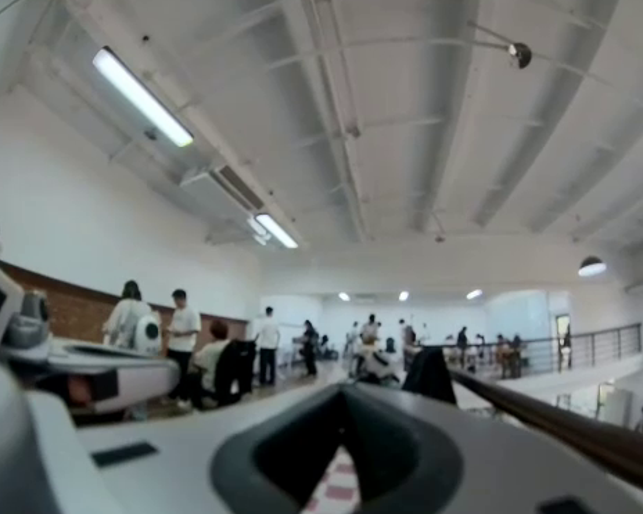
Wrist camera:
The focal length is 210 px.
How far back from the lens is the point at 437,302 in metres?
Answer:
5.22 m
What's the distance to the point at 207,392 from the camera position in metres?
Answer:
2.02 m
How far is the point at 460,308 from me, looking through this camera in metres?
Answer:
5.01 m
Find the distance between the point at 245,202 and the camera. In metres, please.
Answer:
2.79 m
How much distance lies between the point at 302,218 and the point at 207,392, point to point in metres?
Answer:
3.49 m
